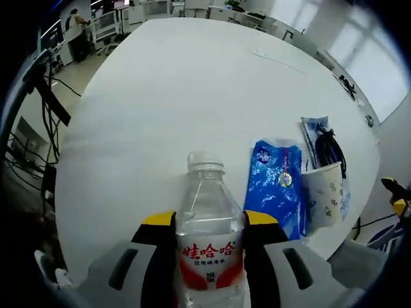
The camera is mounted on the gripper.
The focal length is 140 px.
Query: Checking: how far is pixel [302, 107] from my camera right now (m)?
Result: 0.258m.
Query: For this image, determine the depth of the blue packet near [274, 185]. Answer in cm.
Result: 15.3cm.
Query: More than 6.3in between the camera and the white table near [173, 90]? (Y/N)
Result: Y.
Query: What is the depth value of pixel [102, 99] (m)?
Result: 0.174m.
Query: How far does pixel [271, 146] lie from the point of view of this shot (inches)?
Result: 6.8in.
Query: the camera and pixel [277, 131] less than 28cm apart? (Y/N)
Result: Y.
